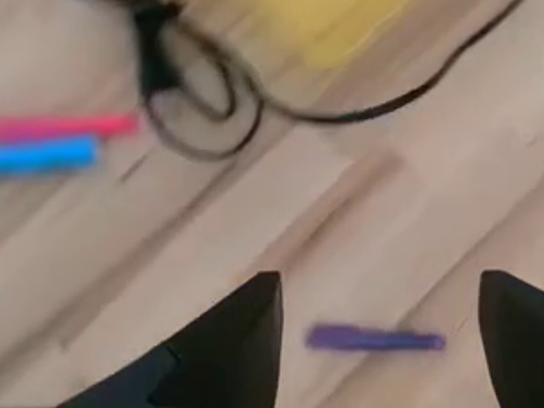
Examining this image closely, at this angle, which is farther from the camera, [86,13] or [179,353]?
[86,13]

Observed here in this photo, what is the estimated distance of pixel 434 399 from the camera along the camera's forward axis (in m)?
0.363

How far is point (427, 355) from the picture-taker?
362mm

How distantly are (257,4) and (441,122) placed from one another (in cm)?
13.7

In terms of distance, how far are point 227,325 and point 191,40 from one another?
0.299m

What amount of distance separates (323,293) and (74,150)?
0.557 feet

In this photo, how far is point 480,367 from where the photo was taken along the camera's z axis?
36.3cm

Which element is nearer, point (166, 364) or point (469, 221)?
point (166, 364)

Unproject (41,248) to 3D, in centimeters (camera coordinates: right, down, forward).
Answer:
(-13.5, 2.6, 35.7)

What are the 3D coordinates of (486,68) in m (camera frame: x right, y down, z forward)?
(0.139, -0.088, 0.362)

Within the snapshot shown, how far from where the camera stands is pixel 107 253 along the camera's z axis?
0.358 meters

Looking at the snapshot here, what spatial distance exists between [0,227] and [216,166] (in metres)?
0.131

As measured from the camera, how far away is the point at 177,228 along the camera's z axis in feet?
1.177

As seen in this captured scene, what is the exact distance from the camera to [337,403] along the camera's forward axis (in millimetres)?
362

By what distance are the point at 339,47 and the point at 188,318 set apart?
0.631 feet

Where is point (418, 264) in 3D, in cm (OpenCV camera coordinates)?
(9.4, 3.9, 36.2)

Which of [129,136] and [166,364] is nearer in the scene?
[166,364]

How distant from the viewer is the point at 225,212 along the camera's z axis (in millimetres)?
359

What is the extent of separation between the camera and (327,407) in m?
0.362

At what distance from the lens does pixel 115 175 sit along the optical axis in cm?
35.9

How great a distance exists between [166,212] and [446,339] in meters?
0.194
